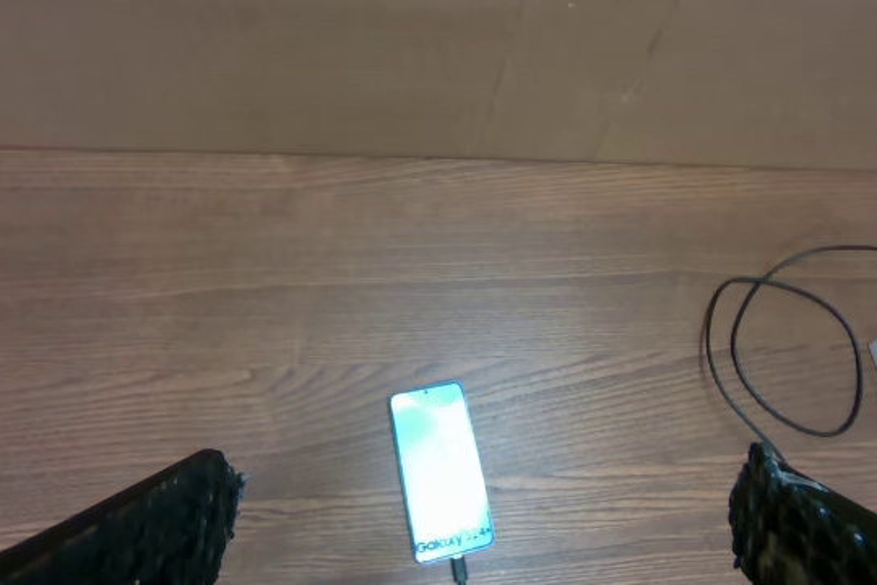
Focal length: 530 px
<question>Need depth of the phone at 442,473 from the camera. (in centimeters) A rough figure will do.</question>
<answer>51 centimeters</answer>
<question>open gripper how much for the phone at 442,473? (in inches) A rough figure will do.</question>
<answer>3 inches</answer>
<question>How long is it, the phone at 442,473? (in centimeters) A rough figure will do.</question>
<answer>16 centimeters</answer>
